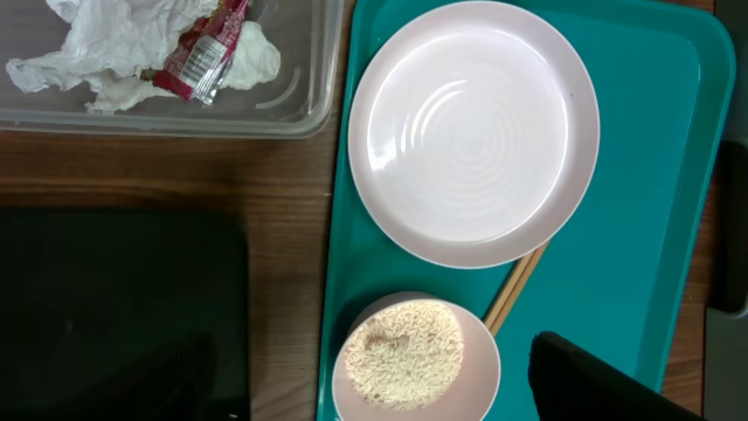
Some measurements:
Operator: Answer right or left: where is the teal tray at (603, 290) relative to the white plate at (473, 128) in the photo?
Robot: Right
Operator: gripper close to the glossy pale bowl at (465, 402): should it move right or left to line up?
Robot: Right
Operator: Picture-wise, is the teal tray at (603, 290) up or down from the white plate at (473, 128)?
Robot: Down
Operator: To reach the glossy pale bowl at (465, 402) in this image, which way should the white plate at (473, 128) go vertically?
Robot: Down
